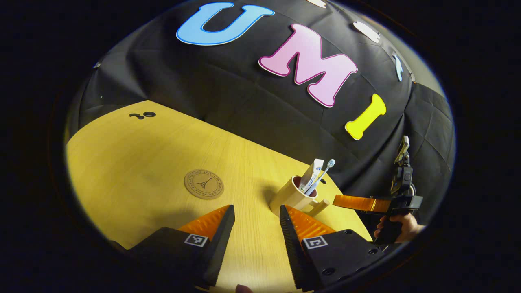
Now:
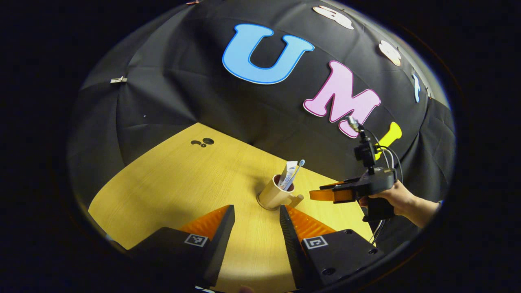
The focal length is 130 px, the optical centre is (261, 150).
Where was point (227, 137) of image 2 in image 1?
[174, 112]
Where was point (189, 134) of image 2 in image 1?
[132, 108]
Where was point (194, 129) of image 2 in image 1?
[139, 104]
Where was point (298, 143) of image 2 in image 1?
[257, 115]
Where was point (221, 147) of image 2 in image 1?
[163, 119]
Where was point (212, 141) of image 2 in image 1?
[154, 114]
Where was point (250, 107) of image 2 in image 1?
[197, 72]
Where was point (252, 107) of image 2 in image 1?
[199, 72]
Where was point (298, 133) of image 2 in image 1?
[256, 100]
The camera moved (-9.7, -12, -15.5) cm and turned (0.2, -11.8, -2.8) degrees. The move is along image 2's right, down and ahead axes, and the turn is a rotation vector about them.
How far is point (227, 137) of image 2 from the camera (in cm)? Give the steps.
Match in image 1: (174, 112)
Lens distortion: too large to triangulate
Depth: about 70.0 cm
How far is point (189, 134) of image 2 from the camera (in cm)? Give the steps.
Match in image 1: (132, 108)
Lens distortion: too large to triangulate
Depth: about 57.6 cm
